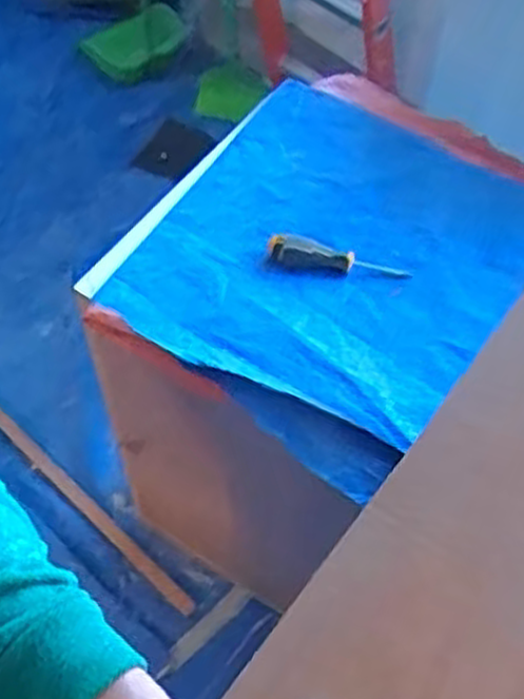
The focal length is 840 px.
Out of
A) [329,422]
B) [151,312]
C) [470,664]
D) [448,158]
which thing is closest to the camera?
[470,664]

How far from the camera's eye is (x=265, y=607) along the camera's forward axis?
1.384 metres

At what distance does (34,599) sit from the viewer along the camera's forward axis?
0.324 metres

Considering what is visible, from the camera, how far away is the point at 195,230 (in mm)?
1027

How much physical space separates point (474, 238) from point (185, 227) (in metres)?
0.341

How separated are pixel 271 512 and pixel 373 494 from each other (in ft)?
0.933

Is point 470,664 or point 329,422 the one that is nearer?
point 470,664

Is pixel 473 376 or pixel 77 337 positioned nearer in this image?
pixel 473 376

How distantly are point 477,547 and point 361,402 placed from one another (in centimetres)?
19.5

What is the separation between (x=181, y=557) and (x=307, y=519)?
50.9cm

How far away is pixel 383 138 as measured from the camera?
1.080 metres

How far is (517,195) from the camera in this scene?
1.036m

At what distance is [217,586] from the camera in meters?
1.399

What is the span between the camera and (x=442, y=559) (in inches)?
30.08

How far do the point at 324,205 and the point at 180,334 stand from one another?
0.237m

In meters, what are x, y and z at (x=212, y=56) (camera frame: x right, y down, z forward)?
(-0.124, -0.704, 2.159)

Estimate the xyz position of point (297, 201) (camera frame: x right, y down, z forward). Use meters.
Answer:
(0.041, -0.171, 1.027)

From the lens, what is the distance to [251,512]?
111.3 cm

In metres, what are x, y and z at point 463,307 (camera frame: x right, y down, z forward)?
(0.219, -0.043, 0.943)

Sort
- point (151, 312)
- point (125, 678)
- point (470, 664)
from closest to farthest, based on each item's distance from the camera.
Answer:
1. point (125, 678)
2. point (470, 664)
3. point (151, 312)

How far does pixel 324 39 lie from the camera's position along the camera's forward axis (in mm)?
1723

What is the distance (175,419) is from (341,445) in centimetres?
28.9

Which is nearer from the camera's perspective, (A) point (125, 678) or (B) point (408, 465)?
(A) point (125, 678)
